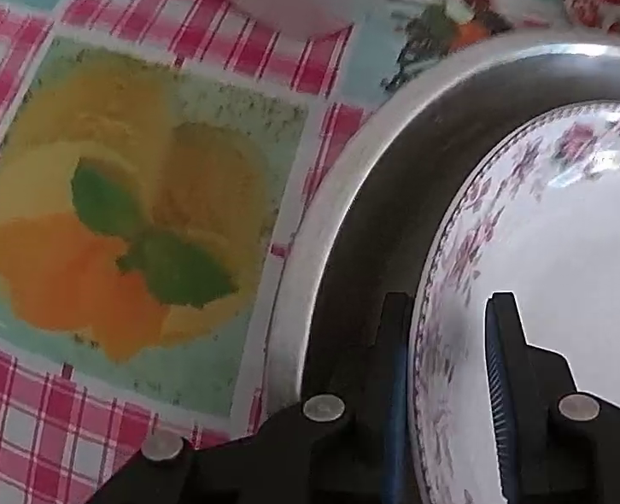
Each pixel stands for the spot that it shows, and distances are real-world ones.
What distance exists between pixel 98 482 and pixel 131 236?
0.270 feet

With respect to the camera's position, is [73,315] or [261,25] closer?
[73,315]

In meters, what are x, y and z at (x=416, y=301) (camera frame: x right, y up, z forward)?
(0.024, -0.011, 0.116)

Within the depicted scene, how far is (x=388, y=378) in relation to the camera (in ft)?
0.29

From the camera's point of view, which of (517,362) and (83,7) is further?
(83,7)

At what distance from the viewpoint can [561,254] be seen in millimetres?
148

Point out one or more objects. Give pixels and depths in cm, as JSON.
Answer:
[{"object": "round steel tray", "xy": [364, 187], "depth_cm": 12.0}]

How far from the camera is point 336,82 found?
0.20 meters

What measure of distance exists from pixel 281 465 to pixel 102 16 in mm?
195

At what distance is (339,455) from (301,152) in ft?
0.43

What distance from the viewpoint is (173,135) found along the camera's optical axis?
7.25 inches

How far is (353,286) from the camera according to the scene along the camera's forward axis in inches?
4.71

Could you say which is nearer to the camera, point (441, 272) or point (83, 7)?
point (441, 272)

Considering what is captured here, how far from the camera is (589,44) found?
0.14m

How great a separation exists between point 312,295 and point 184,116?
4.08 inches

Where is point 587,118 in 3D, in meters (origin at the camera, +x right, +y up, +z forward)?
(0.081, 0.039, 0.135)

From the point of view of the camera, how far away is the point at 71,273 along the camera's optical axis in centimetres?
16.7

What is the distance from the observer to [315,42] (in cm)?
20.2
